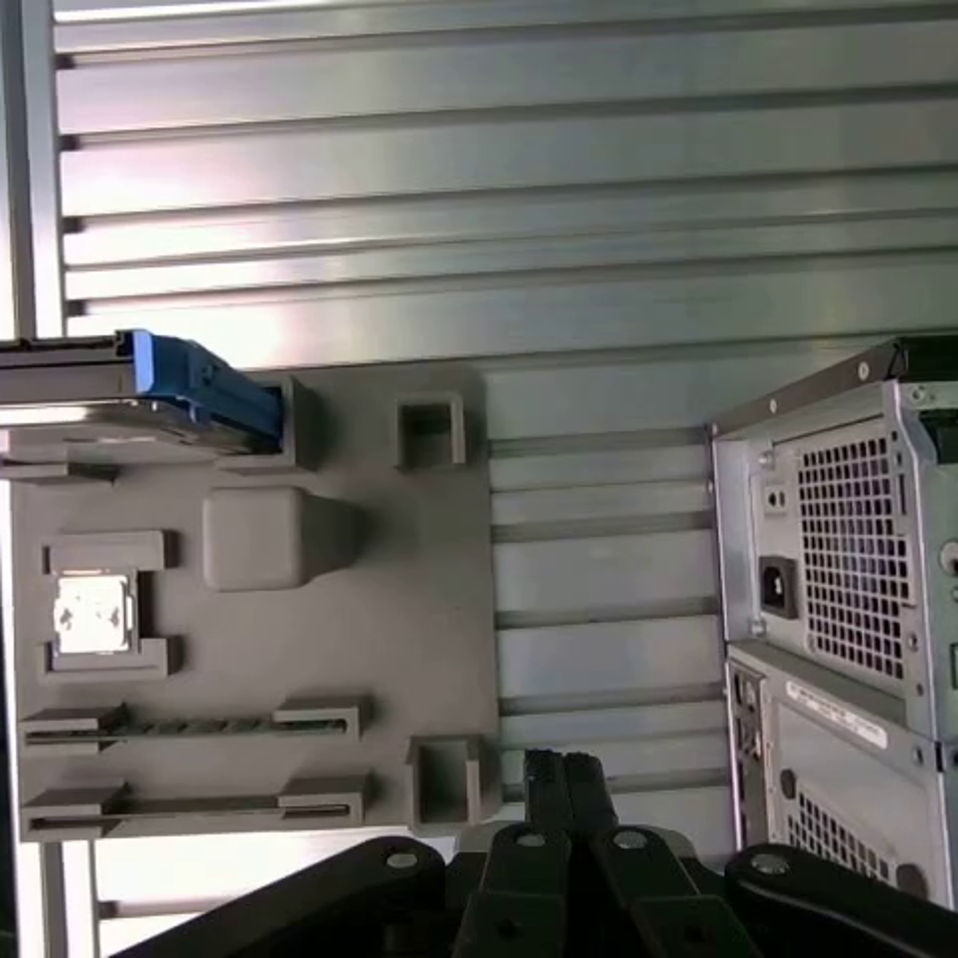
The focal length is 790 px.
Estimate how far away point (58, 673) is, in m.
0.345
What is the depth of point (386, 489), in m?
0.362
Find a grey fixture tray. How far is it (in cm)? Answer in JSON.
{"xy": [374, 599], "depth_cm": 36.0}
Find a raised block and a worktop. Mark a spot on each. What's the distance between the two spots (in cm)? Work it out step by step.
Raised block: pixel (274, 539), depth ≈ 22.1 cm
Worktop: pixel (553, 160), depth ≈ 37.4 cm
Gap across the image ≈ 19.2 cm
Depth gap = 37.4 − 22.1 = 15.3 cm
Distance = √(gap across the image² + depth gap²) = √(19.2² + 15.3²) = 24.6 cm
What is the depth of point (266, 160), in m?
0.372
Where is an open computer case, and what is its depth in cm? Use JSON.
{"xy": [853, 579], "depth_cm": 26.4}
